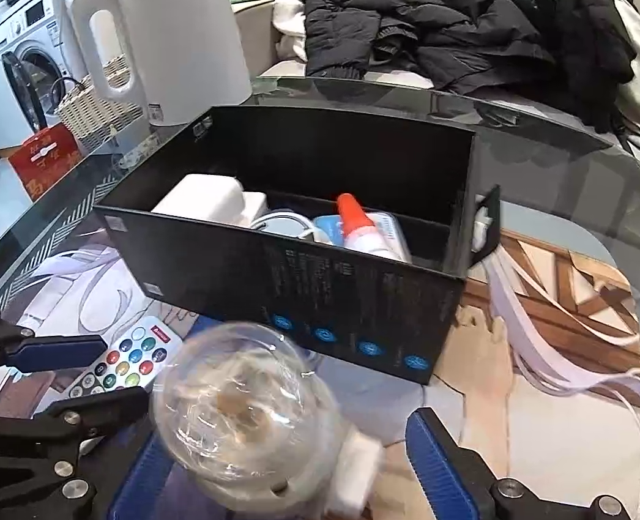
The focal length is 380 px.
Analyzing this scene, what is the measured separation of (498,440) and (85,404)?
0.593ft

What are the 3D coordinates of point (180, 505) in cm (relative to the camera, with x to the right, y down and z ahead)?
(-5.8, 10.2, 12.6)

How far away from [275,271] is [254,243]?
0.048 feet

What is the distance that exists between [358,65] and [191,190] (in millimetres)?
577

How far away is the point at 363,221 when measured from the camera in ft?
0.608

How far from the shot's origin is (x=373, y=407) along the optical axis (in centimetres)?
15.7

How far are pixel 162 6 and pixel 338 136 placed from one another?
0.936 feet

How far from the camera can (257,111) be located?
22.6 centimetres

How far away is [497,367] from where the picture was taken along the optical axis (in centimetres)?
16.5

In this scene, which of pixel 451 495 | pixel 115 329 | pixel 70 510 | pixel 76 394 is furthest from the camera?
pixel 115 329

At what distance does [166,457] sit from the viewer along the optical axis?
9.0cm

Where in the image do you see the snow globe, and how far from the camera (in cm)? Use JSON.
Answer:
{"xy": [257, 421], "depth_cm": 9.7}

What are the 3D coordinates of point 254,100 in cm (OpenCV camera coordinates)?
(-7.8, -20.5, 44.5)

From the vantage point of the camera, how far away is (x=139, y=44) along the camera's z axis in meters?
0.346

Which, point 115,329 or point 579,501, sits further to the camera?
point 115,329

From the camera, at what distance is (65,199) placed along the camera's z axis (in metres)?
0.326

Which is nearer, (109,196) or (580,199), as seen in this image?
(109,196)

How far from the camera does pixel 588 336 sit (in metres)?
0.172
